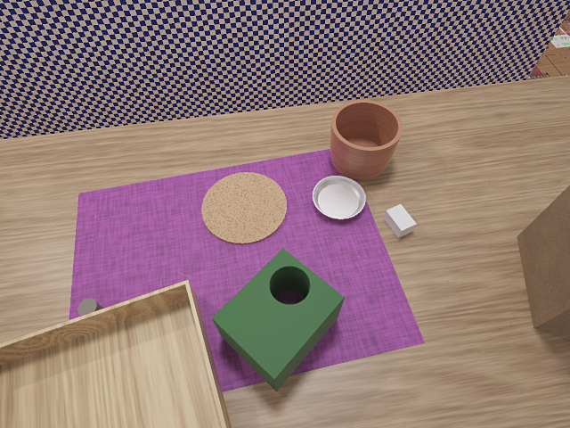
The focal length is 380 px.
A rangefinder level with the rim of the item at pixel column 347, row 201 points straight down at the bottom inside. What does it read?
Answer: Approximately 1 centimeter.
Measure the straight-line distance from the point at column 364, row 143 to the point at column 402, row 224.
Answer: Approximately 14 centimeters.
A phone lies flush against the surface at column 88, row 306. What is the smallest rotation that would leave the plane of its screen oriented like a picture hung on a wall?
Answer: Approximately 90 deg.
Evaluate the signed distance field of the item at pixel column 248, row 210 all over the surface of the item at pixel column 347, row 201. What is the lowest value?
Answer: Approximately 3 centimeters.
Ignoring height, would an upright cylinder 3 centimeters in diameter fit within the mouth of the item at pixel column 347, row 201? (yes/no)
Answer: Yes.
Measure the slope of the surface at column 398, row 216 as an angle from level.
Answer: Approximately 1 deg.
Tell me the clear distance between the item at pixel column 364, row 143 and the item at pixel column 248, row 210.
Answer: Approximately 7 centimeters.
